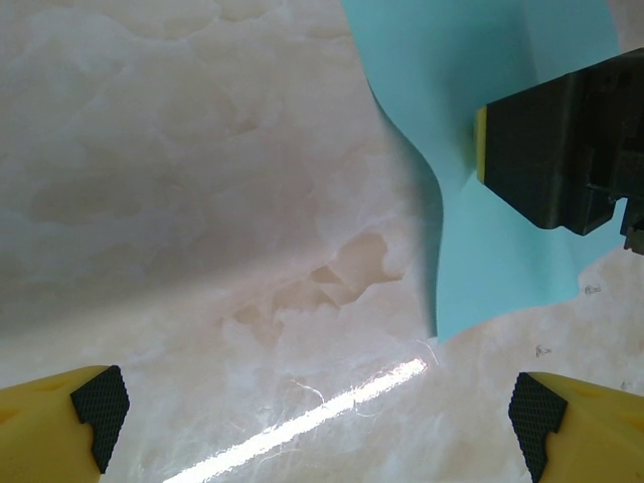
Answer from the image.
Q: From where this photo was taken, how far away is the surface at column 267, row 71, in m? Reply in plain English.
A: Looking through the camera, the surface at column 267, row 71 is about 0.164 meters away.
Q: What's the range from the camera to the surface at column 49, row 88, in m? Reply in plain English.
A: The camera sees the surface at column 49, row 88 at a depth of 0.136 meters.
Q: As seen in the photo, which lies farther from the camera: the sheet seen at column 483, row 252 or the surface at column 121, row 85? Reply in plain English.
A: Depth comparison of the sheet seen at column 483, row 252 and the surface at column 121, row 85: the farther is the sheet seen at column 483, row 252.
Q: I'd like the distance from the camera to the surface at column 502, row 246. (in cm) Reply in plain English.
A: The z-distance from the camera to the surface at column 502, row 246 is 21.3 centimeters.
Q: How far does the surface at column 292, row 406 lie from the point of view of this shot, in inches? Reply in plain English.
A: The camera sees the surface at column 292, row 406 at a depth of 6.6 inches.
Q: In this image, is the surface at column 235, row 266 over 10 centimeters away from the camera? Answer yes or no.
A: yes
